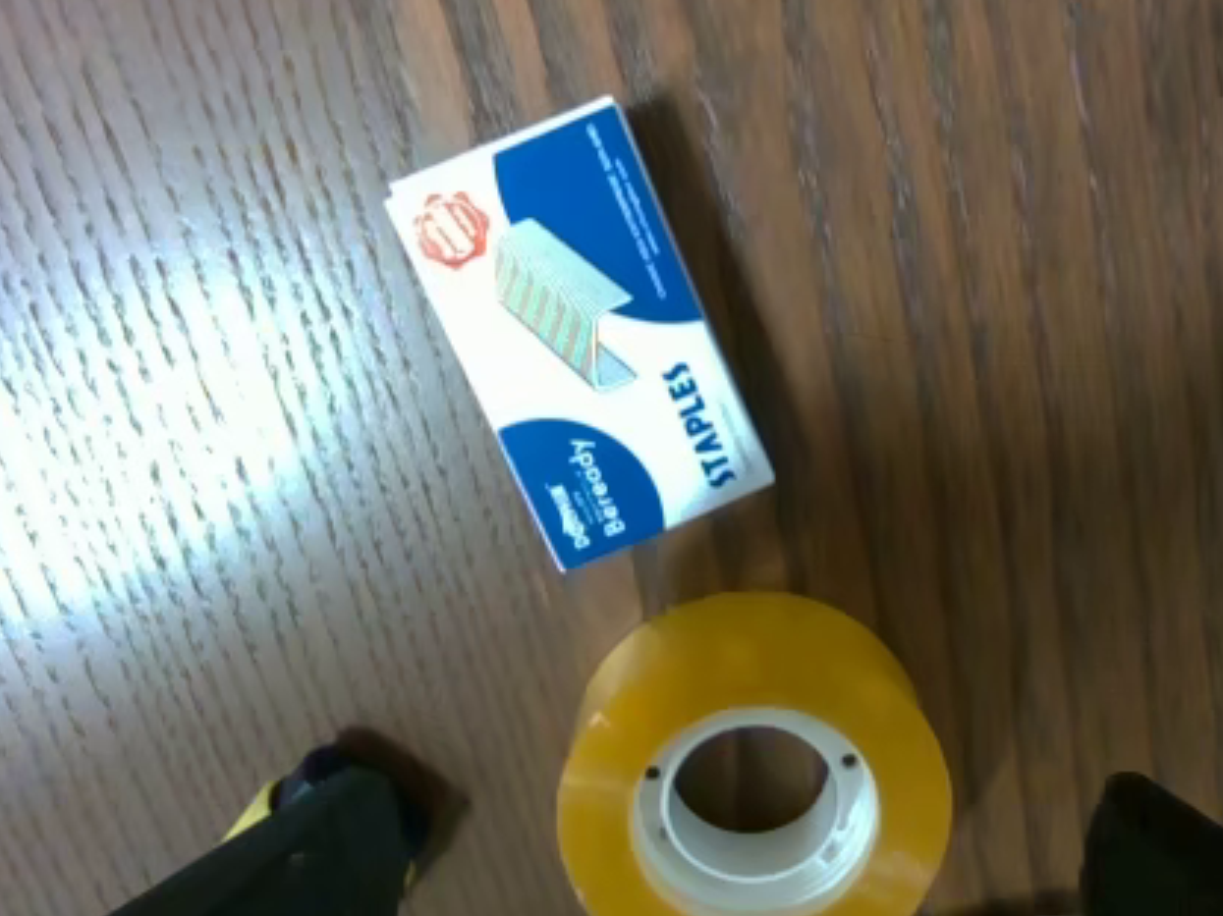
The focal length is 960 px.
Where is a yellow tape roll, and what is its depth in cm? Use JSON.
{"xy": [744, 911], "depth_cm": 13.9}
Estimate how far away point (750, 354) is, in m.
0.135
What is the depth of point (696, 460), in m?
0.124
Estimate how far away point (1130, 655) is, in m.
0.147
